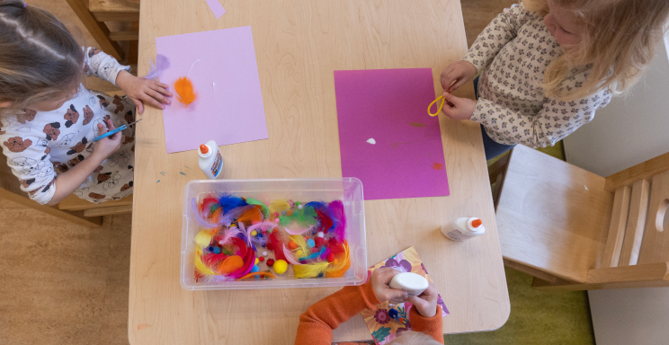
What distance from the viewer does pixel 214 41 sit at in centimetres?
101

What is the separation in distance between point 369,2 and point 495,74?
1.39 ft

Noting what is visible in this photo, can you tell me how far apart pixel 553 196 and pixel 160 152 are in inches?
48.6

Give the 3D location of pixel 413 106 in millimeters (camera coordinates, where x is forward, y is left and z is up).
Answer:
(1010, -216, 181)

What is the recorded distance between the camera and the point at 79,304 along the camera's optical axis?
150cm

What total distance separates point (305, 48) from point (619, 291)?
1516 millimetres

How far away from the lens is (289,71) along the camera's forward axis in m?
1.01

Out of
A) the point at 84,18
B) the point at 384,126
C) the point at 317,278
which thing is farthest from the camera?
the point at 84,18

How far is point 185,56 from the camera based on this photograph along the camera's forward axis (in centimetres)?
99

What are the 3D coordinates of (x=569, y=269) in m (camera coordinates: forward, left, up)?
(1.21, -0.77, -0.32)

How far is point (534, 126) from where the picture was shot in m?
0.95

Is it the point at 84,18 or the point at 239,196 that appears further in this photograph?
the point at 84,18

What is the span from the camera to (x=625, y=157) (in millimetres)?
1477

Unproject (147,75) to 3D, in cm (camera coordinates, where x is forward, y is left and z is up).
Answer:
(96, 49, 25)

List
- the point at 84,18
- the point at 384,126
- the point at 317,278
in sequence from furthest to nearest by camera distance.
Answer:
the point at 84,18, the point at 384,126, the point at 317,278

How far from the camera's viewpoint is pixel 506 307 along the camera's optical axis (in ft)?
2.92

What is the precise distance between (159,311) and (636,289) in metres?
1.62

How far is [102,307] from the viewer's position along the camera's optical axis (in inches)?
59.2

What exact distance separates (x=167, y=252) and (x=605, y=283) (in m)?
1.27

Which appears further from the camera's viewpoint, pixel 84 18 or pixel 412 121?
pixel 84 18

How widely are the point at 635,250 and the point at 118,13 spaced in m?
1.91

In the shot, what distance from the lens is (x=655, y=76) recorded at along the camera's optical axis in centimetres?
136

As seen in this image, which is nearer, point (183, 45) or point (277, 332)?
point (277, 332)
